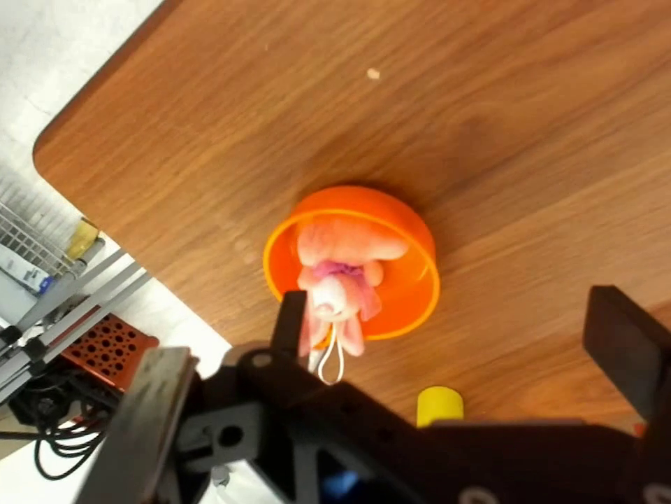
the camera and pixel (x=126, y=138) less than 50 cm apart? yep
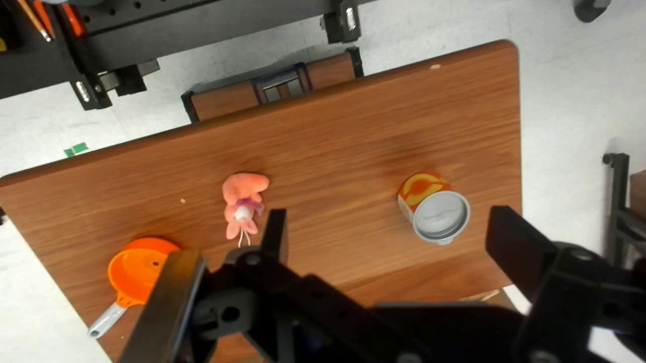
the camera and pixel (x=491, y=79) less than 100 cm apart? yep
